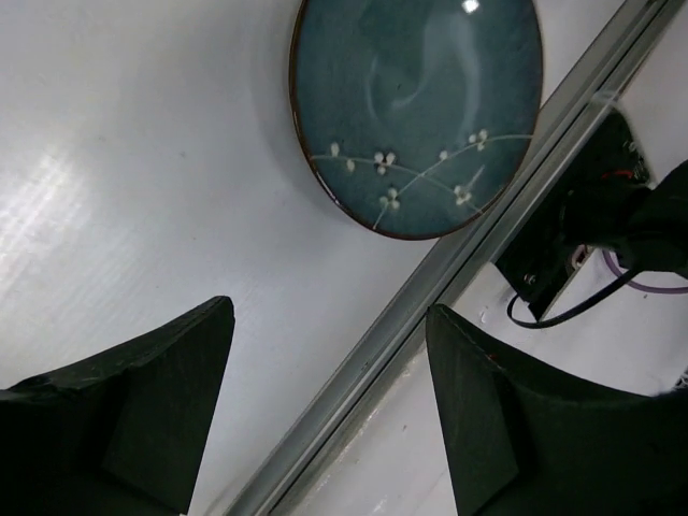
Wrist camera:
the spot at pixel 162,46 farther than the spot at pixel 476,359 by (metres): 0.142
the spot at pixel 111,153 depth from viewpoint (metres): 0.236
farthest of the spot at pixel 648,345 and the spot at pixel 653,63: spot at pixel 648,345
